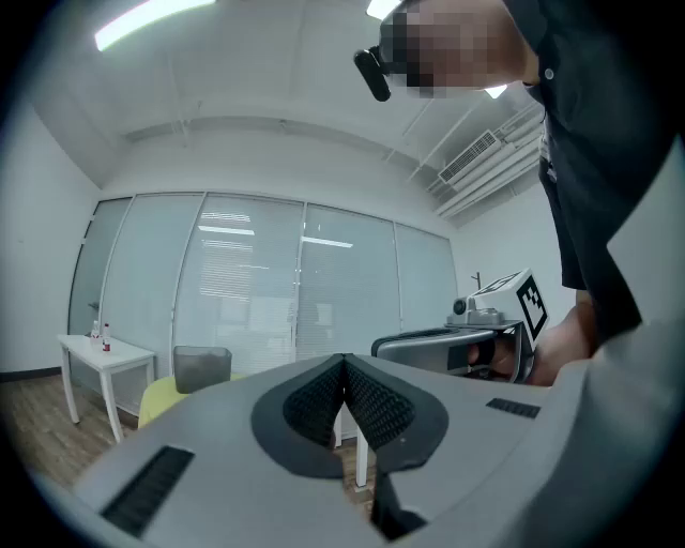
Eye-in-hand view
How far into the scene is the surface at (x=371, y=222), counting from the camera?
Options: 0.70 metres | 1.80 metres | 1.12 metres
1.80 metres

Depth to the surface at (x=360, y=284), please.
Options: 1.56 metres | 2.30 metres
1.56 metres

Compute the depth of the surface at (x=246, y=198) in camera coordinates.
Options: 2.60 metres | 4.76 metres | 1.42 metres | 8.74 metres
1.42 metres

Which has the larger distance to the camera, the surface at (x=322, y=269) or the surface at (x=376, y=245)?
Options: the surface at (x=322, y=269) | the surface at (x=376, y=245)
the surface at (x=376, y=245)

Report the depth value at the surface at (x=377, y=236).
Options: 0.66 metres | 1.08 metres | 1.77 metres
1.77 metres

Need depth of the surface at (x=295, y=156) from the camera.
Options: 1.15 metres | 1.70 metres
1.70 metres

